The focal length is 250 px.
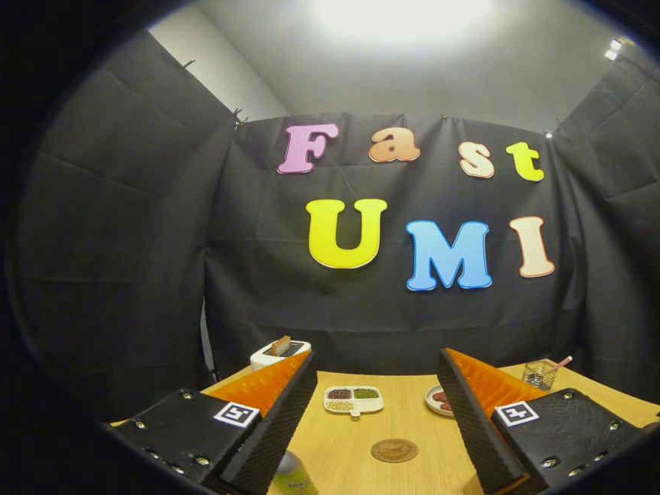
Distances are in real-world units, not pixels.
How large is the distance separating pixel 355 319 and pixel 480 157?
901 mm

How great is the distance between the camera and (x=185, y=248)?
0.859 metres

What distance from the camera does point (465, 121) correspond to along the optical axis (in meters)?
0.876

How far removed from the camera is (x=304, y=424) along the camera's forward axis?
1.411ft

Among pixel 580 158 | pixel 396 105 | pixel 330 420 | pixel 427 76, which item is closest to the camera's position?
pixel 330 420

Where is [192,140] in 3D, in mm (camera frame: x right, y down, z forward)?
(-603, -503, 832)

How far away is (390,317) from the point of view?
815mm

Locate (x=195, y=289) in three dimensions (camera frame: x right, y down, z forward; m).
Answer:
(-0.553, 0.183, 0.884)

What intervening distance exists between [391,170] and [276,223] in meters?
0.497

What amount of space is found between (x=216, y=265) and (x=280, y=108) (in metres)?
1.534

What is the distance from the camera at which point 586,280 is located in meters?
0.606

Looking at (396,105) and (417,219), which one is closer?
(417,219)

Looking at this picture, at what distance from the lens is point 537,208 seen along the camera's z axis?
756mm

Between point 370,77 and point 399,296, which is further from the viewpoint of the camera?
point 370,77

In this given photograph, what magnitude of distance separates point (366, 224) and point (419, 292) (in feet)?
1.108

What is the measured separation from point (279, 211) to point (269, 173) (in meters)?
0.206

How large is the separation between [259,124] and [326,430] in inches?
53.26

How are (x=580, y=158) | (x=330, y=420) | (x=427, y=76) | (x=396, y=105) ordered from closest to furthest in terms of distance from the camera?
1. (x=330, y=420)
2. (x=580, y=158)
3. (x=427, y=76)
4. (x=396, y=105)

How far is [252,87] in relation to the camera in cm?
132.1

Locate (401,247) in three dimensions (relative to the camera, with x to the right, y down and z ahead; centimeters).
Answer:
(25.0, -0.1, 85.1)

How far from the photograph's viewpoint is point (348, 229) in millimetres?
896

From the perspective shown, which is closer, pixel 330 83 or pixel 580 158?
pixel 580 158

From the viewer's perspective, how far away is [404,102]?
1.501 m
